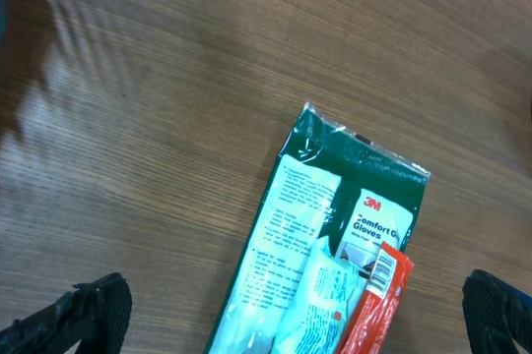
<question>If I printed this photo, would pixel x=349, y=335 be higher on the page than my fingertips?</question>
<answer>no</answer>
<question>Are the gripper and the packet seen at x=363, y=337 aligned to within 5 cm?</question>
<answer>no</answer>
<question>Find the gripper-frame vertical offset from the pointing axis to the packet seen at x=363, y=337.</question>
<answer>12.0 cm down</answer>
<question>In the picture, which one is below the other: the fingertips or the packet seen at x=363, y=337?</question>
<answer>the packet seen at x=363, y=337</answer>
